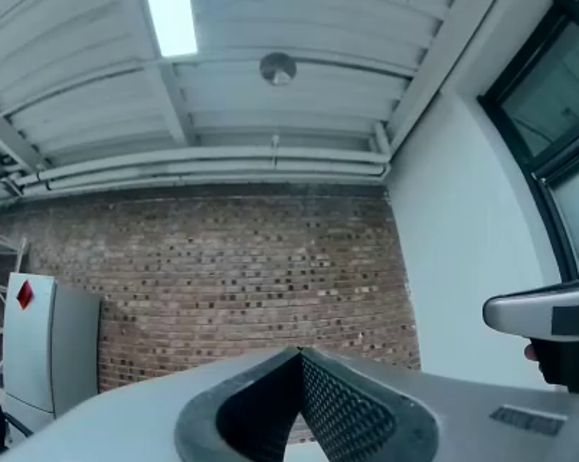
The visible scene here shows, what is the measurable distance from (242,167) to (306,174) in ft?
1.788

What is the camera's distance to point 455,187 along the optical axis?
3.943 feet

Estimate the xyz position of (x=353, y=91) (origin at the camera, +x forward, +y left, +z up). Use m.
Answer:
(1.474, -0.481, 1.076)

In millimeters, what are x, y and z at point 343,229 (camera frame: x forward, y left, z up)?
(1844, -467, 14)

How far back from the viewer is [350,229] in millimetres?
1851

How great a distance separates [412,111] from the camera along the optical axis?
1402 mm

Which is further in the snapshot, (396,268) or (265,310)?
(396,268)

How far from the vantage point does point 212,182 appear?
1882 mm

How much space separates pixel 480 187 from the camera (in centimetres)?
100.4

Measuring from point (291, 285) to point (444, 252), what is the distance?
1.138 m

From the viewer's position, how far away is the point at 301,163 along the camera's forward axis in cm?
169.2

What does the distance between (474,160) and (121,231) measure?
264.3 centimetres

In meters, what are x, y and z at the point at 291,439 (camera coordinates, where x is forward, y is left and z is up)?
(1.154, -0.004, -1.471)

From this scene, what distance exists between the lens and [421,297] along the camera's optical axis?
5.029 feet

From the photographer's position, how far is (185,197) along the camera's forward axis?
1.801m

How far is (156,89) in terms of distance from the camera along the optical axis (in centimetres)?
115.8

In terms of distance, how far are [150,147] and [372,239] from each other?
2.166m

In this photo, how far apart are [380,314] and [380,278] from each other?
0.299 meters

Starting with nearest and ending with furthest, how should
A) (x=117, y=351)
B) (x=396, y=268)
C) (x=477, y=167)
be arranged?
(x=477, y=167) → (x=117, y=351) → (x=396, y=268)

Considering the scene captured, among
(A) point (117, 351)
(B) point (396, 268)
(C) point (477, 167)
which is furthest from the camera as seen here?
(B) point (396, 268)

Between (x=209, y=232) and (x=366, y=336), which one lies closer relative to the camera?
(x=366, y=336)

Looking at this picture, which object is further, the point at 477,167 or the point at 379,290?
the point at 379,290

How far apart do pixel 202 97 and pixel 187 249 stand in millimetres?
1178
